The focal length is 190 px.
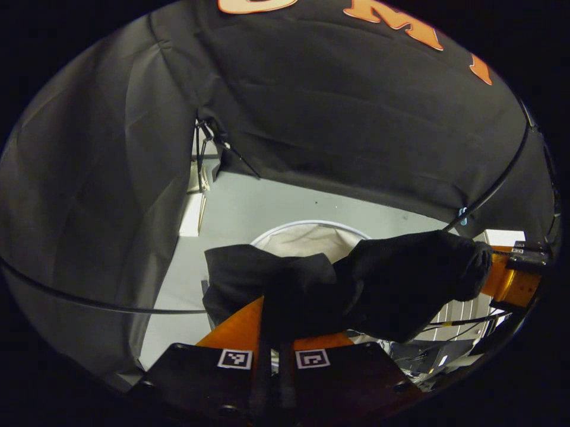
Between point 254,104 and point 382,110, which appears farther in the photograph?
point 254,104

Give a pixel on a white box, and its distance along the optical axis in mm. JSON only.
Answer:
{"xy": [192, 213], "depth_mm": 925}

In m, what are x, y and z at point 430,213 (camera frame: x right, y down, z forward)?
(0.948, -0.007, 0.969)

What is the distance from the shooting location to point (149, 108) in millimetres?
501

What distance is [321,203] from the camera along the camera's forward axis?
40.29 inches

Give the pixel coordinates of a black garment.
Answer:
(400, 284)

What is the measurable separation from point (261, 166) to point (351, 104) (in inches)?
23.67

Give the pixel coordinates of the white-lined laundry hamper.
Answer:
(305,237)

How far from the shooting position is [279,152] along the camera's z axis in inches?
34.65

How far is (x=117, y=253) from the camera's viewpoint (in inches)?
21.22

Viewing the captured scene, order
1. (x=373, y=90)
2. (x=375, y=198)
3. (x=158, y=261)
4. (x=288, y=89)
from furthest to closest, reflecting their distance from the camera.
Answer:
(x=375, y=198) → (x=158, y=261) → (x=288, y=89) → (x=373, y=90)

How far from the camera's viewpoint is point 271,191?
40.92 inches

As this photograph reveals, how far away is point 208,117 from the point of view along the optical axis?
744mm

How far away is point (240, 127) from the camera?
0.788 metres

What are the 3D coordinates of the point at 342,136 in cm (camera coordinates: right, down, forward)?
(24.1, -36.4, 70.5)

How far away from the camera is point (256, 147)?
0.883 metres

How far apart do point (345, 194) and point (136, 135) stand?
107.1cm

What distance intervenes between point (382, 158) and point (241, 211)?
2.479ft

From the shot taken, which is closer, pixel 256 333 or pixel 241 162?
pixel 256 333

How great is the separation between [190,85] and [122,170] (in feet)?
1.643
